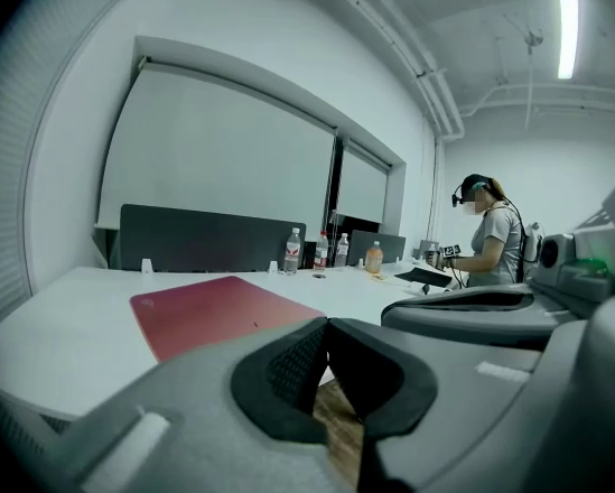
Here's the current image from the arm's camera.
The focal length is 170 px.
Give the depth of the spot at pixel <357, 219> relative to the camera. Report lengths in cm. 144.7 centimeters
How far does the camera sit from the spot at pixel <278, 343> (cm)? 7.7 centimeters
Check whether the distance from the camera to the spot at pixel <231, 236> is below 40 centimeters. No
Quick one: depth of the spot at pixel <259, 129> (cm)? 81.7 centimeters
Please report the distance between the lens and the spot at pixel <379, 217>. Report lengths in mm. 1631 millimeters
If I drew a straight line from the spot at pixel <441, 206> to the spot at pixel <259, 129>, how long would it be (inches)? 101.4 inches
